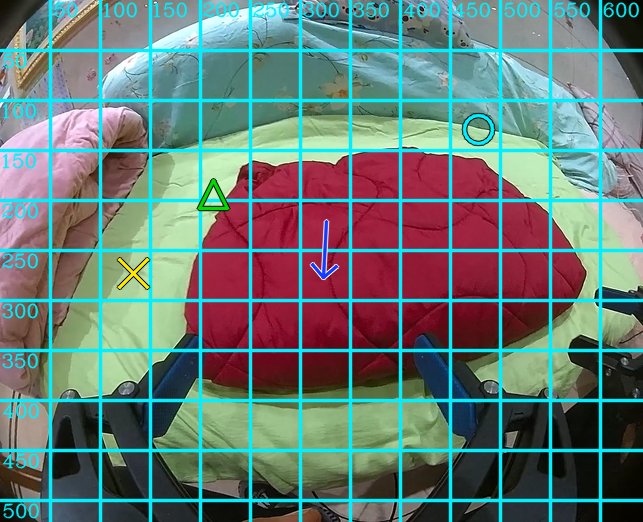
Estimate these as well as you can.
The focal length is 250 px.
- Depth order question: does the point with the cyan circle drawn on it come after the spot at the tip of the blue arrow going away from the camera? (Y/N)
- Y
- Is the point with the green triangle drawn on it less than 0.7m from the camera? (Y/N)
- Y
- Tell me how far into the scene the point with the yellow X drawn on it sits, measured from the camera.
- Seen from the camera, the point with the yellow X drawn on it lies at a depth of 0.355m.
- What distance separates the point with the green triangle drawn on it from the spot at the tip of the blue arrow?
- The Euclidean distance from the point with the green triangle drawn on it to the spot at the tip of the blue arrow measures 0.370m.
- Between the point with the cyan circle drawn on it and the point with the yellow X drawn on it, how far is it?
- The direct distance between the point with the yellow X drawn on it and the point with the cyan circle drawn on it works out to 0.967m.
